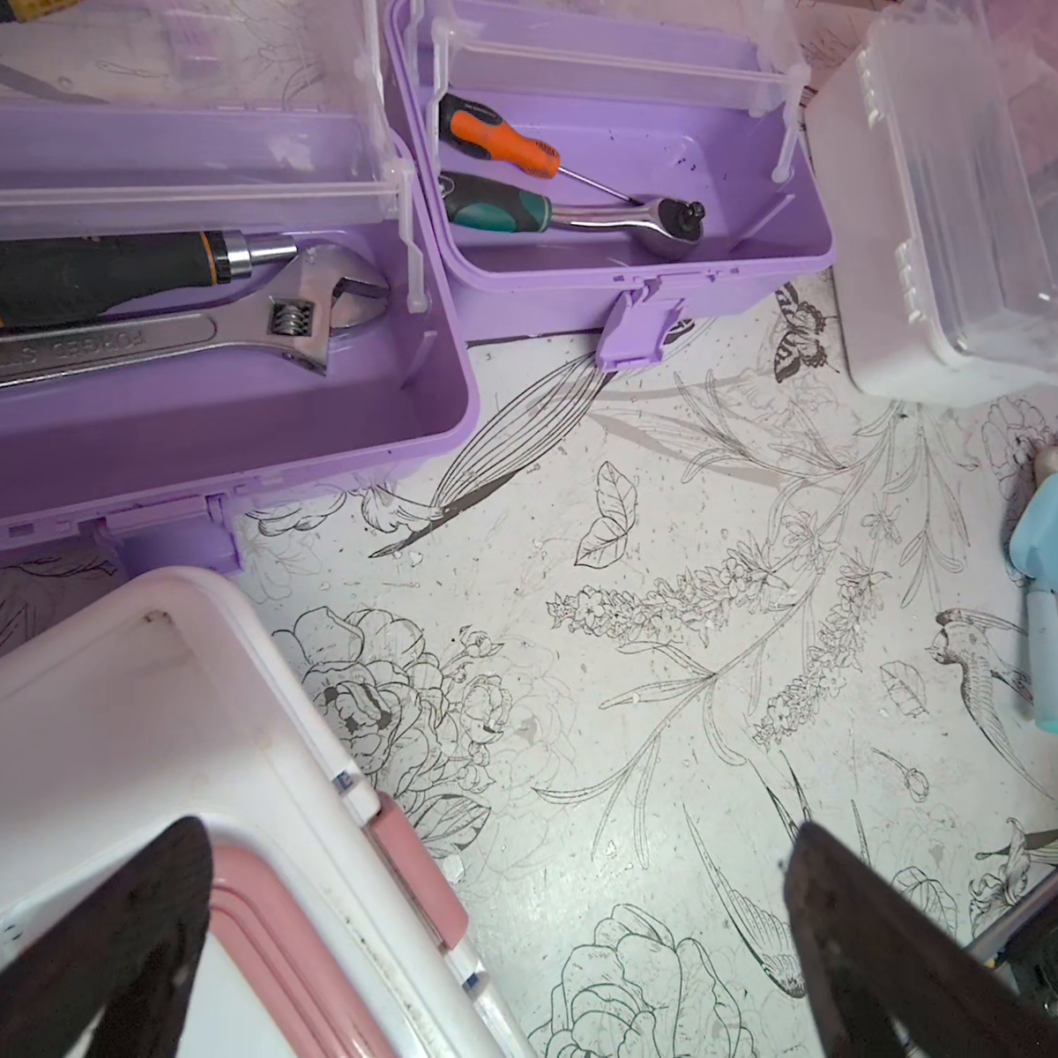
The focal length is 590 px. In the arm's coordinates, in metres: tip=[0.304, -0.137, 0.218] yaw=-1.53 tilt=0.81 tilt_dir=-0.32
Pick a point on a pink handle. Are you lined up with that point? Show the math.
Pink handle: at (293, 955)
Where the gripper would land if lowered straight down: (352, 749)
Offset right in the picture ≈ -0.027 m
Offset up in the picture ≈ -0.038 m
Picture right, in the arm's axes = (cos(yaw), sin(yaw)) = (cos(-1.53), sin(-1.53)) = (0.041, -0.999)
Picture up, in the arm's axes = (-sin(yaw), cos(yaw)) = (0.999, 0.041)
Move = offset right · picture right + offset up · picture up = -0.027 · (0.041, -0.999) + (-0.038) · (0.999, 0.041) = (-0.039, 0.025) m
New position = tip + move = (0.304, -0.137) + (-0.039, 0.025) = (0.265, -0.112) m
Length of the move = √((-0.039)² + 0.025²) = 0.046 m
Lined up (within 0.02 m)? 0.046 ≥ 0.02, so no
